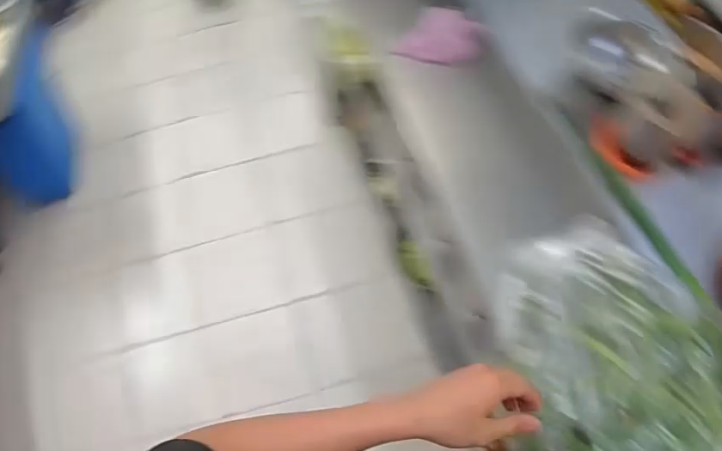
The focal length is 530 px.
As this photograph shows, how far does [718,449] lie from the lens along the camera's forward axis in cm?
49.9

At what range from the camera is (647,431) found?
525 mm

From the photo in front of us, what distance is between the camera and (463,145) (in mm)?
918

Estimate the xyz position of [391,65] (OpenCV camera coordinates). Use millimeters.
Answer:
(61, -345, 1100)

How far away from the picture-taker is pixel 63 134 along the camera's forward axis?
1.59 m

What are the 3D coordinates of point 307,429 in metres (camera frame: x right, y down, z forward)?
(-0.051, 0.180, 0.445)

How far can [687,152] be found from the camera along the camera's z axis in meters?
0.87

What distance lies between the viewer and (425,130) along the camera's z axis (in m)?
0.97

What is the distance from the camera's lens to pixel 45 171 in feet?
5.38

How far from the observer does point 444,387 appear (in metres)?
0.47

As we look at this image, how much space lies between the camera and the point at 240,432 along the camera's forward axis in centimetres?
42.7
